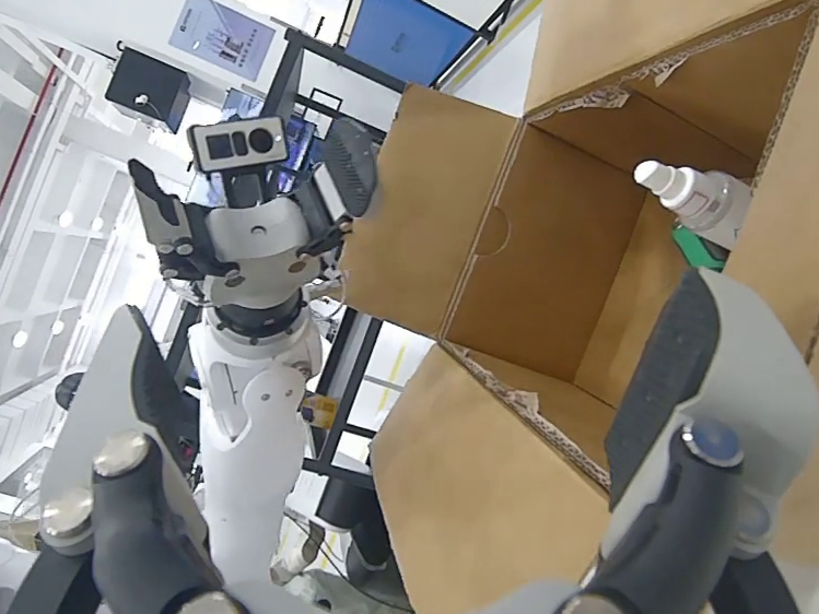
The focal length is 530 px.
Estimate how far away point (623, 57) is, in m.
0.35
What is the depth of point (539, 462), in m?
0.28
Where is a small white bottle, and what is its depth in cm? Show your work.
Location: (708, 202)
Edge pixels: (678, 219), (704, 172)
Size in the image = √((704 - 678)² + (219 - 172)²) = 54 px
Real size ≈ 3.1 cm
Distance = focal length × real size / size in the image = 530 × 3.1 / 54 = 30.4 cm
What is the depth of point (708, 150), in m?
0.40
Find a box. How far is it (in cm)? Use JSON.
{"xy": [698, 37], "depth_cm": 27.9}
